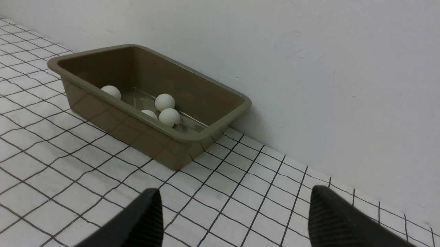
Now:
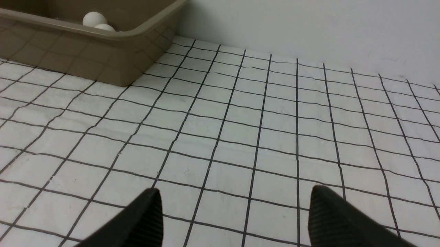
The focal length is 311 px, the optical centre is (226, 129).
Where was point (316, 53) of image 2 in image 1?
[349, 178]
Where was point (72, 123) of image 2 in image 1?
[124, 199]
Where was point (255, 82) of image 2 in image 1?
[286, 194]
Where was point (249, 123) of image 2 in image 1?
[271, 238]
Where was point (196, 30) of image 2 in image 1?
[246, 127]
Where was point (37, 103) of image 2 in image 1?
[101, 171]
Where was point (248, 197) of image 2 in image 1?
out of view
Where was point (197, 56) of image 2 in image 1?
[241, 152]
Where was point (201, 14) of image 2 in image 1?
[254, 116]
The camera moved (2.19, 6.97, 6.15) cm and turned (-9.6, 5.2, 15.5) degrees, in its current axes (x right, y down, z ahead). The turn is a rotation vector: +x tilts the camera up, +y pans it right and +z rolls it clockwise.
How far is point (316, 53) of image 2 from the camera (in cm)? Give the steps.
Match in image 1: (349, 178)
Lens distortion: small
Corrected for the turn = (349, 178) rotated by (9.6, -5.2, -15.5) degrees = (319, 96)
Disparity in y = 96 - 53 = 43 px
Pixels from centre = 96 - 129 = -33 px
Depth = (focal length · move down - pixels from centre · move ahead) / disparity = (311 · 6.97 - (-33) · 6.15) / 43 = (2167.67 - (-202.95)) / 43 = 2370.62 / 43 = 55.1 cm
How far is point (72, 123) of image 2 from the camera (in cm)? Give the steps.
Match in image 1: (124, 199)
Lens distortion: small
Corrected for the turn = (124, 199) rotated by (9.6, -5.2, -15.5) degrees = (111, 176)
Disparity in y = 176 - 123 = 53 px
Pixels from centre = 176 - 129 = 47 px
Depth = (focal length · move down - pixels from centre · move ahead) / disparity = (311 · 6.97 - 47 · 6.15) / 53 = (2167.67 - 289.05) / 53 = 1878.62 / 53 = 35.4 cm
